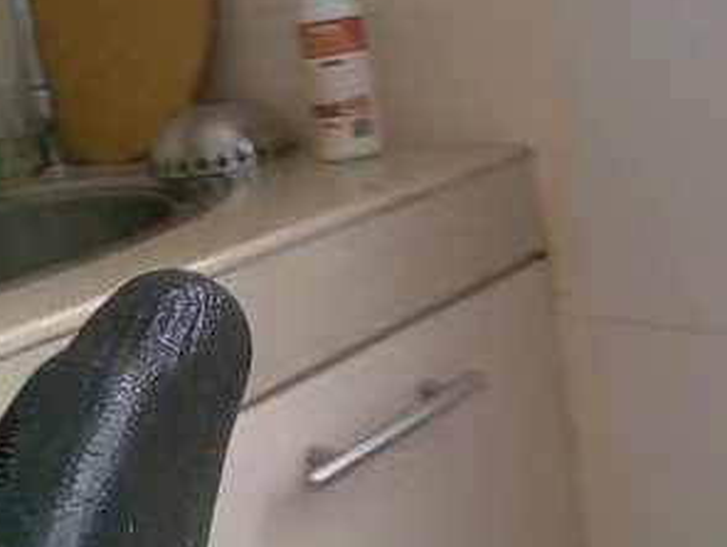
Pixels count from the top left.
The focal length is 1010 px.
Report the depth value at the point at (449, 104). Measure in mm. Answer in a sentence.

The point at (449, 104) appears at a camera distance of 793 millimeters.

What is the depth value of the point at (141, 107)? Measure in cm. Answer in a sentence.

In camera coordinates, the point at (141, 107) has a depth of 95.7 centimeters.

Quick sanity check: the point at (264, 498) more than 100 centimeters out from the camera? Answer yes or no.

no

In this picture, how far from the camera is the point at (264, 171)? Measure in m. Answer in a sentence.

The distance between the lens and the point at (264, 171) is 0.808 meters.

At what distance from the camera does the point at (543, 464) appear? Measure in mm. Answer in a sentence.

The z-distance from the camera to the point at (543, 464) is 806 millimeters.

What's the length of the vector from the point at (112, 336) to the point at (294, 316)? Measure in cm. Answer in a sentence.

A straight line from the point at (112, 336) to the point at (294, 316) would be 49.2 centimeters long.

